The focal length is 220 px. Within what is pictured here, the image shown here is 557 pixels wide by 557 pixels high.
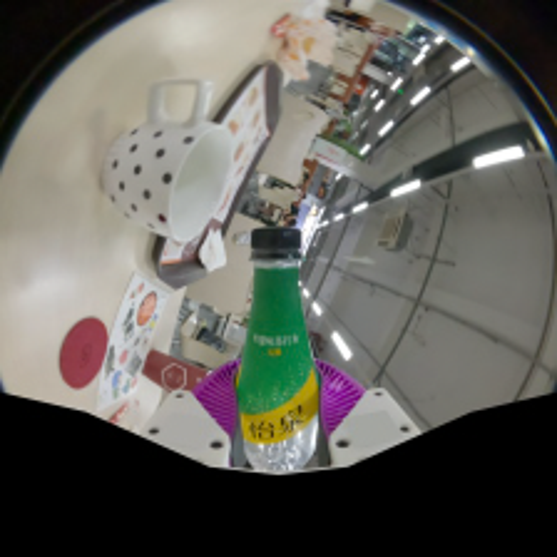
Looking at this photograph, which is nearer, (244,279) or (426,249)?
(244,279)

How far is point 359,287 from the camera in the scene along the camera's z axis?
576.9 cm

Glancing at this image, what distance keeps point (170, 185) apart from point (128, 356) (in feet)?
0.938

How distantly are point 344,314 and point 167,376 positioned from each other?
6.049 metres

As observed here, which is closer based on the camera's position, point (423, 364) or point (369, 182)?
point (423, 364)

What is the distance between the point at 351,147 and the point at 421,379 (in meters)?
6.919

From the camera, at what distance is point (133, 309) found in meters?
0.239

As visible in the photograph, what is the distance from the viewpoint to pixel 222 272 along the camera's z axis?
2.257ft

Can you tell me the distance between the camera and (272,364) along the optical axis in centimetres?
9.7

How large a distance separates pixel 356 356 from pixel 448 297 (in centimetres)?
253.0

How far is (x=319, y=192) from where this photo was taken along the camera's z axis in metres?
7.285

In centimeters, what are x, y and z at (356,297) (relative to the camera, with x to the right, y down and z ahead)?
(209.7, 53.8, 565.9)

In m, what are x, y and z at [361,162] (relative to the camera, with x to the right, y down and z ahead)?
(2.755, -3.851, 6.200)

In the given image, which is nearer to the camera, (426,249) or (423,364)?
(423,364)

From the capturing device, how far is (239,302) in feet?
2.386

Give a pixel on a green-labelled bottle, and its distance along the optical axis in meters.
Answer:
(277, 319), 0.100 meters

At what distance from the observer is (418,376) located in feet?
8.648

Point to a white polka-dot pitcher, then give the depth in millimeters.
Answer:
(160, 165), 96 millimeters

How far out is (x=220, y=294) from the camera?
706 millimetres
